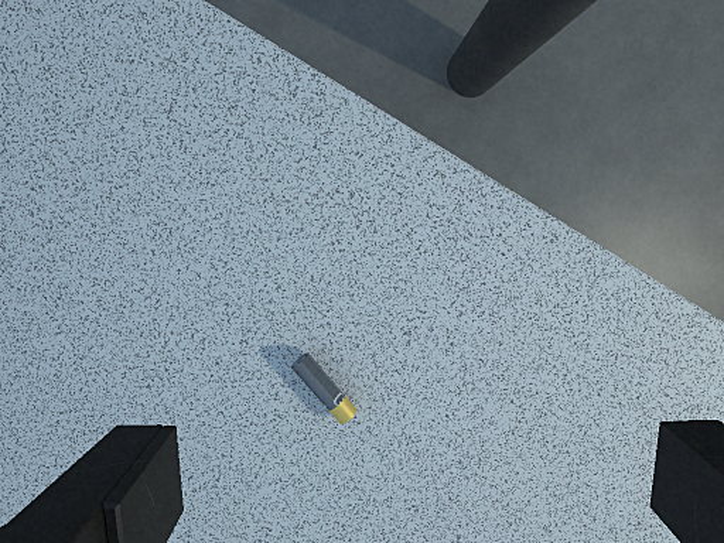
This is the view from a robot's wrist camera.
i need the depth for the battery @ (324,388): 31.0 cm.
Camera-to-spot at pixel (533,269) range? 31.2 cm.
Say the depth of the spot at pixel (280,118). 29.8 cm.
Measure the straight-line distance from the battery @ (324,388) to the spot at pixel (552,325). 15.2 cm.
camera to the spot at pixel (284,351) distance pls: 32.1 cm.
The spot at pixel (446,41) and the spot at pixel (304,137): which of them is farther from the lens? The spot at pixel (446,41).
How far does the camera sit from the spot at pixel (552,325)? 31.8 cm.
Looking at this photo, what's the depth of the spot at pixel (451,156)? 30.2 cm.
